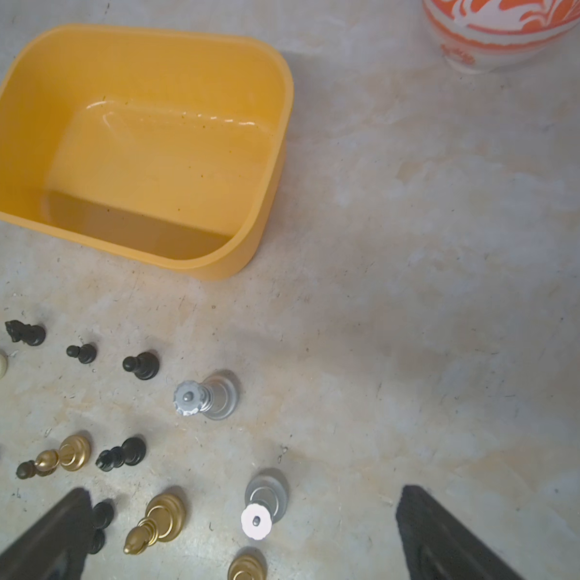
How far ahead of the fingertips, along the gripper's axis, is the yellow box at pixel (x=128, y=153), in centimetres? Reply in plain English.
The yellow box at pixel (x=128, y=153) lies ahead of the gripper tips, along the gripper axis, by 27.0 centimetres.

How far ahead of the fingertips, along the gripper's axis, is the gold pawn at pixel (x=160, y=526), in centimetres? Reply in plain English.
The gold pawn at pixel (x=160, y=526) lies ahead of the gripper tips, along the gripper axis, by 7.1 centimetres.

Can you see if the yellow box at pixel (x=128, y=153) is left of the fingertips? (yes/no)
yes

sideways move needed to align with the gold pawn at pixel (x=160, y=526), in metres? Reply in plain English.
Compared with the fingertips, the gold pawn at pixel (x=160, y=526) sits off to the side by 0.059 metres left.

